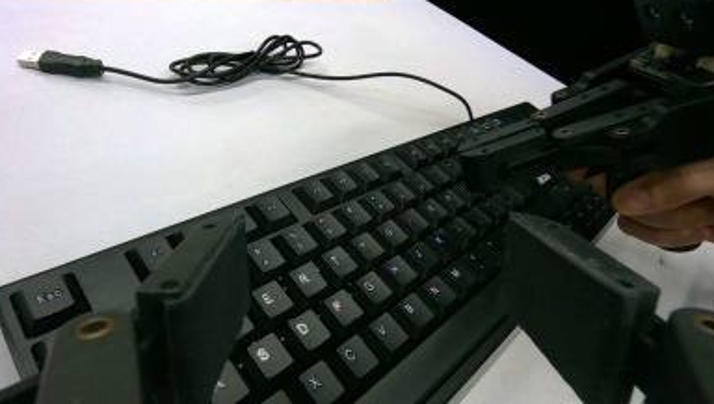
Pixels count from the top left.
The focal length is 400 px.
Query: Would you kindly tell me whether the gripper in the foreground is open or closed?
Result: The gripper in the foreground is open.
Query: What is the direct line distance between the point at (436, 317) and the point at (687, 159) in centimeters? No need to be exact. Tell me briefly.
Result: 13 centimetres or so.
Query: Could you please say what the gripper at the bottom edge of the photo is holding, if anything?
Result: Nothing between its jaws
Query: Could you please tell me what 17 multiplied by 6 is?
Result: 17 multiplied by 6 is 102.
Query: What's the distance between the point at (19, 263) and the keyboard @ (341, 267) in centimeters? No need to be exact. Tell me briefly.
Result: My estimate is 13 centimetres.
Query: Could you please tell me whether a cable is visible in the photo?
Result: Yes, a black cable is lying on the white surface.
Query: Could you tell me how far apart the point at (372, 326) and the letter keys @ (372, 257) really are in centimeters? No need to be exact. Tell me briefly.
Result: It comes to 4 centimetres.
